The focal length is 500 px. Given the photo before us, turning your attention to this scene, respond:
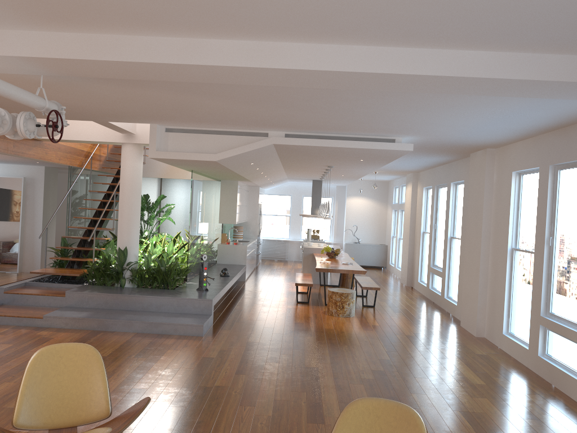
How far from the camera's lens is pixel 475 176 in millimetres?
7527

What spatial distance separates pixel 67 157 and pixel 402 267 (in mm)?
8000

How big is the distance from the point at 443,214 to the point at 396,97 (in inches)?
236

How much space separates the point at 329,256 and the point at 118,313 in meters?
4.87

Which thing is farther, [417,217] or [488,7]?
[417,217]

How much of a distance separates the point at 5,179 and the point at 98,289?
5219 millimetres

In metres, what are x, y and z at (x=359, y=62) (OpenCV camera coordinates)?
(0.47, -1.02, 3.30)

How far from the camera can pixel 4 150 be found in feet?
22.9

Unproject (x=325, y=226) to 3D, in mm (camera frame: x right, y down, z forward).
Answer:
(1217, 344, 16483)

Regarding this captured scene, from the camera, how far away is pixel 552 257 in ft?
18.0

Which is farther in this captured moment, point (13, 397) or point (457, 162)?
point (457, 162)

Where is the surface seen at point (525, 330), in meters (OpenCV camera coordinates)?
(2.89, 1.39, 6.09)

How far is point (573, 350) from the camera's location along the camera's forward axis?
502cm

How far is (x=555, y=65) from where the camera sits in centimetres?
327

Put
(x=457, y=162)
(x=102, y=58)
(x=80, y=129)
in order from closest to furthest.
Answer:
1. (x=102, y=58)
2. (x=80, y=129)
3. (x=457, y=162)

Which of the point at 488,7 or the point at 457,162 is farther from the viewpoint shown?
the point at 457,162

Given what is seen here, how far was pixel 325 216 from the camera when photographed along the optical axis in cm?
924

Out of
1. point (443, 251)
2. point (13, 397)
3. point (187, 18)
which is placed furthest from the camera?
point (443, 251)

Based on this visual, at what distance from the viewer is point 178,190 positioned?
12.0 meters

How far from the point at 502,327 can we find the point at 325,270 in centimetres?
302

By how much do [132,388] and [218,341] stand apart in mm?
1766

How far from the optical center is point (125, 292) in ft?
23.6

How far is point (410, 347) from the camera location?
642 cm
